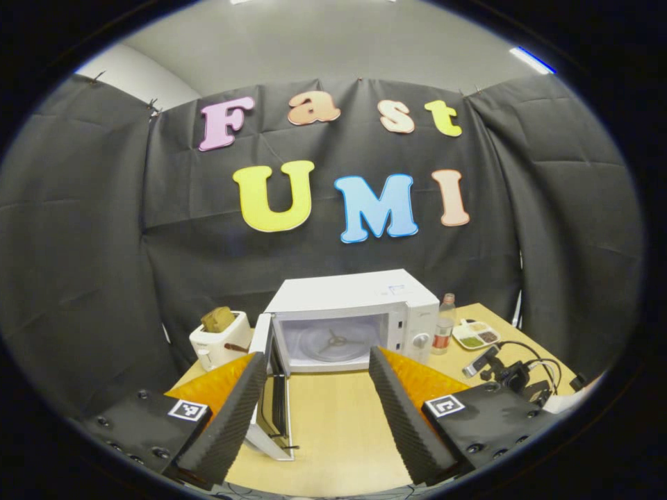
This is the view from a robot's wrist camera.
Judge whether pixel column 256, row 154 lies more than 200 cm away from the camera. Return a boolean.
False
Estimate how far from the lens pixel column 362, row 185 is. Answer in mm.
977 mm.
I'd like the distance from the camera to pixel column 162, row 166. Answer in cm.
79.6 cm.
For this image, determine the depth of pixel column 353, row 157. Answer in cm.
96.6 cm.
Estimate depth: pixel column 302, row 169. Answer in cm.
93.3 cm.
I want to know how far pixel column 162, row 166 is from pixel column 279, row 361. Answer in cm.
113.6 cm.
